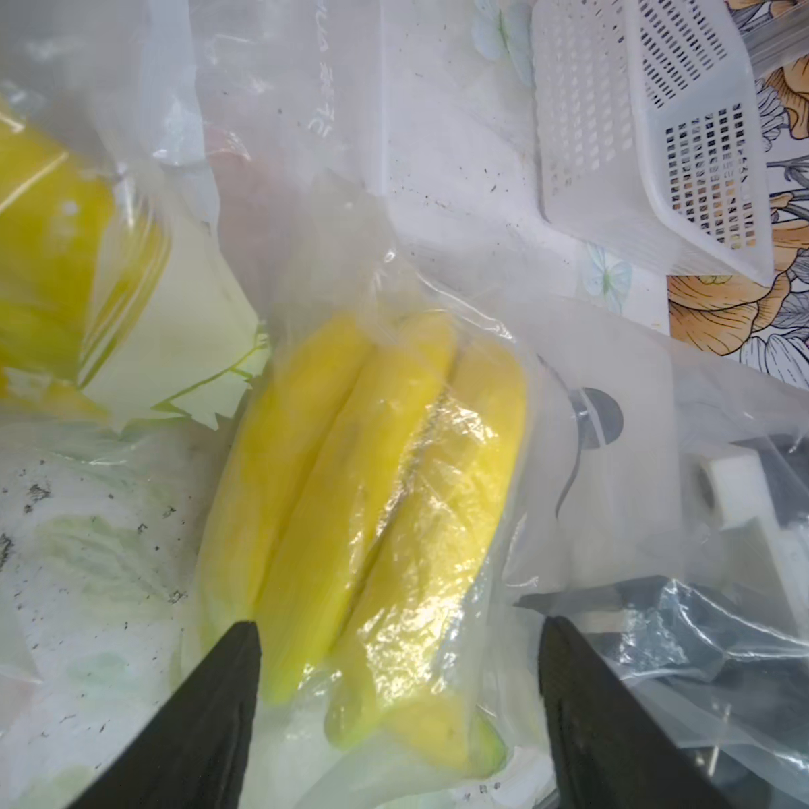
[request] Is the banana at (358, 473) to the gripper's left or to its right?
[reply] left
[request] At what distance from the camera does the banana at (358, 473) appear?
[reply] approx. 15.6 cm
